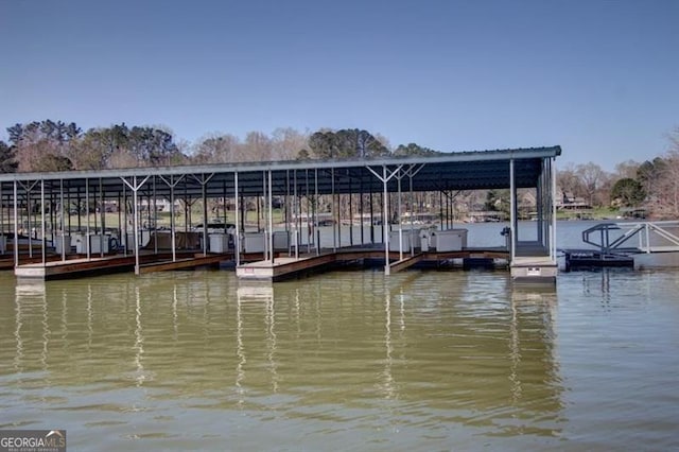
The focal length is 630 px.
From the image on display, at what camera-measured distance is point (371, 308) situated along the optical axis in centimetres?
1183

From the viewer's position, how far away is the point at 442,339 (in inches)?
344

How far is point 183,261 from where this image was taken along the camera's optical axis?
18531mm

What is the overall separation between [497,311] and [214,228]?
28.5m

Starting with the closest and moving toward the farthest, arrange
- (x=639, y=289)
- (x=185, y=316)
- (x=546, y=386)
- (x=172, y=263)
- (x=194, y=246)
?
(x=546, y=386)
(x=185, y=316)
(x=639, y=289)
(x=172, y=263)
(x=194, y=246)

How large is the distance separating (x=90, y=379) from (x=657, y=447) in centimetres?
556

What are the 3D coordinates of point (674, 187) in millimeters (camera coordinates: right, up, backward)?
(24001, 2777, -45094)

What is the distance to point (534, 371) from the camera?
686 centimetres

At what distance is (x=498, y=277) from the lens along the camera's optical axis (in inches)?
670

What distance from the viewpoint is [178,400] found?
19.9ft

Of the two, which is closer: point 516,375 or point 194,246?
point 516,375

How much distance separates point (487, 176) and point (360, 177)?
4.46m

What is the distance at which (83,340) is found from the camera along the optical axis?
9.14 metres

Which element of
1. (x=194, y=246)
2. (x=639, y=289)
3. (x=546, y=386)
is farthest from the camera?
(x=194, y=246)

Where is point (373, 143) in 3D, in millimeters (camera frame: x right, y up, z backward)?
(3367, 8028, -61406)

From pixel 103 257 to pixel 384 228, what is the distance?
9.31 meters

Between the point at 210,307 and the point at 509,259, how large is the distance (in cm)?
933

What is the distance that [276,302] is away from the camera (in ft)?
41.9

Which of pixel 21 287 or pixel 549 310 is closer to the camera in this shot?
pixel 549 310

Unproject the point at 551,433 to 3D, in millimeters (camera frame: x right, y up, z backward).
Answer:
(1672, -1639, -4969)

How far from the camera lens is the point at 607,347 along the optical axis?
8.02 m

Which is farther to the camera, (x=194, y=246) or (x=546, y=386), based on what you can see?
(x=194, y=246)

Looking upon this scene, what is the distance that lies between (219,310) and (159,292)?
12.2ft
